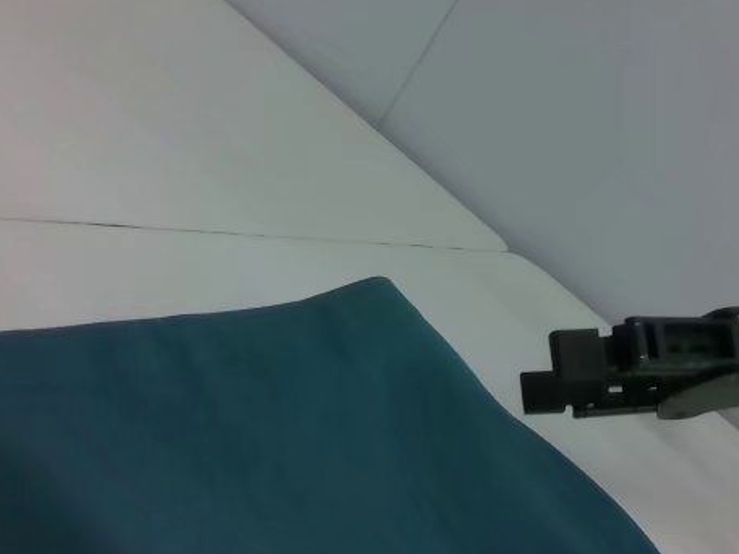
Operator: So how much further back is the spot at pixel (273, 85) than the spot at pixel (161, 182), then?
1. 18 cm 2. 11 cm 3. 31 cm
Robot: 3
Operator: For this image, determine the depth of the spot at pixel (647, 190).
1. 170 cm 2. 80 cm 3. 360 cm 4. 762 cm
Robot: 2
Operator: Check whether the distance from the camera to the white bench at (44, 169) is below 30 cm.
1. No 2. Yes
Robot: 1
Operator: Quick one: depth of the spot at pixel (336, 247)?
1. 62 cm 2. 114 cm
Robot: 1
Operator: Depth reading at the spot at pixel (469, 166)?
1. 61 cm 2. 89 cm
Robot: 2
Operator: How far does the white bench at (44, 169) sit from the spot at pixel (21, 67)?
1. 12 cm 2. 6 cm
Robot: 1
